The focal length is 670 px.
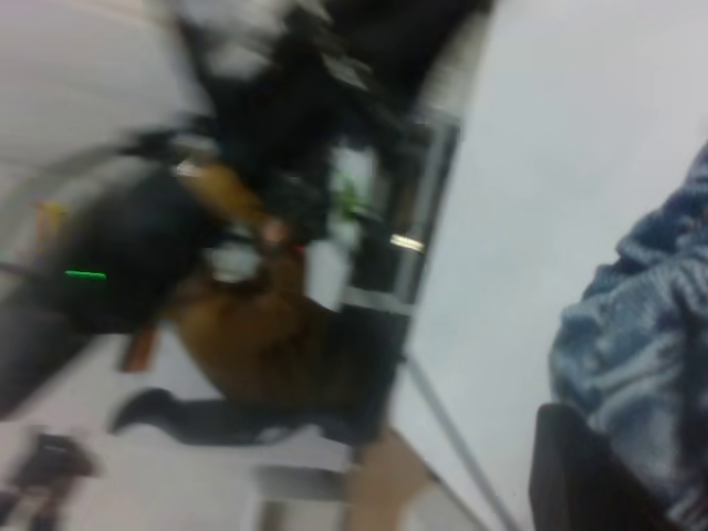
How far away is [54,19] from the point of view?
224.2 cm

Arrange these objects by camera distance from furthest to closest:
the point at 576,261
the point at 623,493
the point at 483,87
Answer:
the point at 483,87, the point at 576,261, the point at 623,493

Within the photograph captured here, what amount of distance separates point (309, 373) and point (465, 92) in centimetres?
127.4

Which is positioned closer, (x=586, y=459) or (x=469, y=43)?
(x=586, y=459)

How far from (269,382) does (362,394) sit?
0.964 ft

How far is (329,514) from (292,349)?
1552 millimetres

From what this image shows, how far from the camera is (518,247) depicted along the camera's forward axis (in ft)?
2.303

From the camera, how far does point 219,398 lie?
7.150 feet

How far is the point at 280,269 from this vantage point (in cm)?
212.6

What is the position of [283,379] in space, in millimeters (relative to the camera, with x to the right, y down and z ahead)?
(-203, 337, 2089)

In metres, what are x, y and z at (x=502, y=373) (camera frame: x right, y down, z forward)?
(0.154, 0.102, 0.678)

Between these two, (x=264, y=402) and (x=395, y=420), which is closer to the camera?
(x=395, y=420)

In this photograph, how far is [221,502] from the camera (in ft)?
10.950

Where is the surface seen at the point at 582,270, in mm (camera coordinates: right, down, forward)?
(201, -1, 586)

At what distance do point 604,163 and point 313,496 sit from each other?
2.982 meters

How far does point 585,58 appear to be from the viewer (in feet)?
2.181

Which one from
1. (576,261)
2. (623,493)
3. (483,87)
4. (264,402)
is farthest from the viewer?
(264,402)

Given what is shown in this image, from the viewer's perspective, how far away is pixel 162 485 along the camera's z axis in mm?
3284

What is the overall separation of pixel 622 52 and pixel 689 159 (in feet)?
0.530

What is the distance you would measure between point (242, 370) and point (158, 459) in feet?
4.757

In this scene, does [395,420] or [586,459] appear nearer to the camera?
[586,459]

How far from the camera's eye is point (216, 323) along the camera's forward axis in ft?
6.652

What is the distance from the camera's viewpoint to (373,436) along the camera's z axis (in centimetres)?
218.3
